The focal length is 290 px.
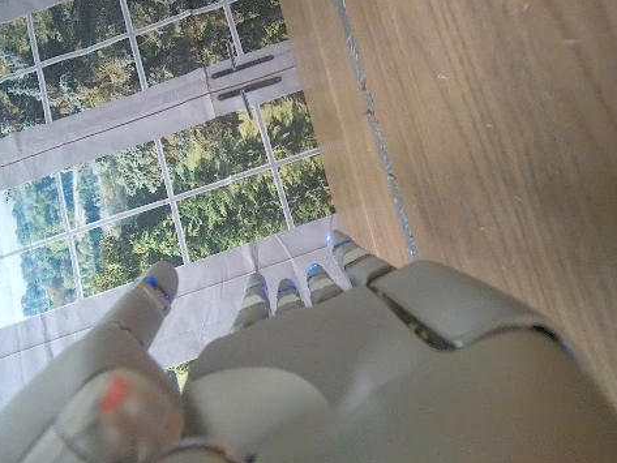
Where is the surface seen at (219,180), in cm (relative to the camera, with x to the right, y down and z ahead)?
(-16.7, -8.7, 52.9)

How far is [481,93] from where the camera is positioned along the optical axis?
0.500 ft

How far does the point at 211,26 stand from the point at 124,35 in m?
0.177

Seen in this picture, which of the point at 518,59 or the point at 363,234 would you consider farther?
the point at 363,234

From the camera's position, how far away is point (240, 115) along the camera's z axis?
1.792 ft

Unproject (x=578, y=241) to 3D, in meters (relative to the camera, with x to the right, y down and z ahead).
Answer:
(0.103, 0.004, 0.125)

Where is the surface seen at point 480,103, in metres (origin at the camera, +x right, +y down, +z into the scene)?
(0.083, -0.057, 0.155)

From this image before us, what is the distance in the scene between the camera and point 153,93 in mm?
541

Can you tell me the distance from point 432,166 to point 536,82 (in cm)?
8.3

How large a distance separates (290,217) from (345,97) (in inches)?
9.16

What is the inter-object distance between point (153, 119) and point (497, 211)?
0.574 m

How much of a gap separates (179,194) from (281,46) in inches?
12.99

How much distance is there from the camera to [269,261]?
51.4 cm

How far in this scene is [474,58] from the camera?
152mm

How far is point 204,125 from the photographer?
53.9 centimetres

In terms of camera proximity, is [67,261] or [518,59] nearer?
[518,59]

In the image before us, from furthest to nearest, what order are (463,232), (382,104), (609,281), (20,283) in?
(20,283), (382,104), (463,232), (609,281)

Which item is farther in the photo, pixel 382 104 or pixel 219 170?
pixel 219 170

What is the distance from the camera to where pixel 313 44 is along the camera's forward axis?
1.366 ft

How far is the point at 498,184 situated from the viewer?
156mm

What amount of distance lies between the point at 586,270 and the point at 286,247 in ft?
1.389

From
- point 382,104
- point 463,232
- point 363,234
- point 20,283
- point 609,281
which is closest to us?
point 609,281

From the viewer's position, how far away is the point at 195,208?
0.516 meters
